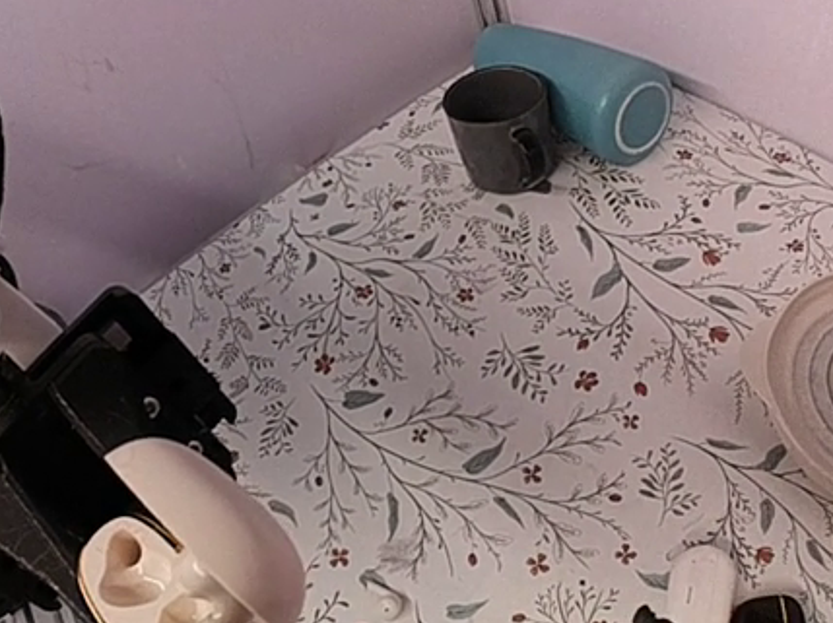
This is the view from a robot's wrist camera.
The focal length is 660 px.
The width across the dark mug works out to 0.081 m.
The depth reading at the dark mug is 0.543 m.
